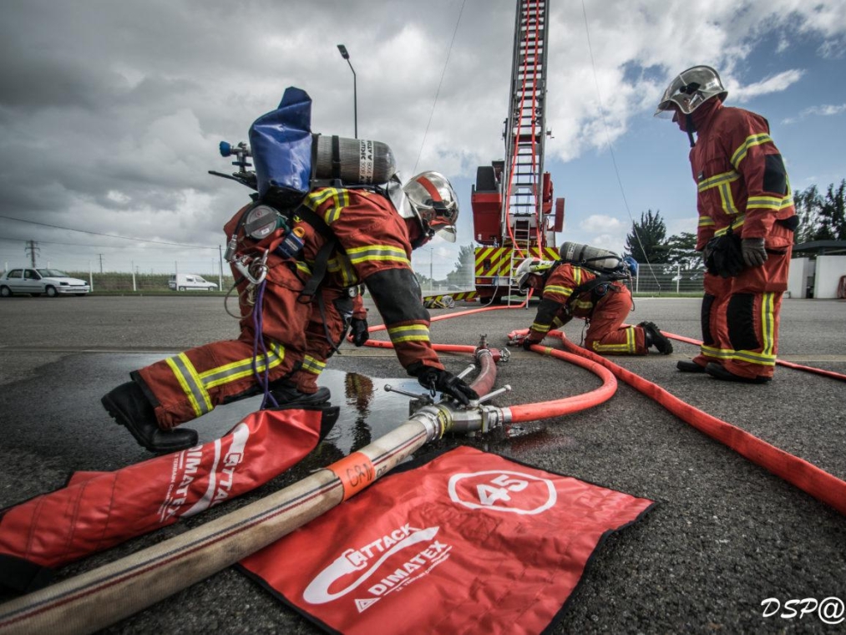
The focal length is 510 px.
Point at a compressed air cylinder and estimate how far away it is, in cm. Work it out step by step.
Pixel: (353, 160)
Edge pixels: (316, 154), (396, 166)
Apparent span = sqrt((396 - 316)**2 + (166 - 154)**2) = 81 px
Physical span ~ 30.7 cm
Depth = focal length * physical span / apparent span = 510 * 30.7 / 81 = 193.3 cm
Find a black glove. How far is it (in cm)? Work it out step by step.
Pixel: (447, 384)
Edge pixels: (420, 373), (478, 398)
Apparent span = sqrt((478 - 420)**2 + (398 - 373)**2) = 63 px
Physical span ~ 20.8 cm
Depth = focal length * physical span / apparent span = 510 * 20.8 / 63 = 168.4 cm
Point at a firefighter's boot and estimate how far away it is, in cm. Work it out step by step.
Pixel: (144, 421)
Edge pixels: (108, 393), (187, 449)
Apparent span = sqrt((187 - 108)**2 + (449 - 393)**2) = 97 px
Physical span ~ 27.5 cm
Depth = focal length * physical span / apparent span = 510 * 27.5 / 97 = 144.6 cm
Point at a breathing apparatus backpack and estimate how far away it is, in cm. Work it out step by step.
Pixel: (310, 155)
Edge pixels: (250, 144), (395, 170)
Apparent span = sqrt((395 - 250)**2 + (170 - 144)**2) = 147 px
Physical span ~ 51.8 cm
Depth = focal length * physical span / apparent span = 510 * 51.8 / 147 = 179.7 cm
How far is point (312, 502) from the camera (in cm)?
116.4
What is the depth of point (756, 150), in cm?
250.8
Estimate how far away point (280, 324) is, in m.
1.698
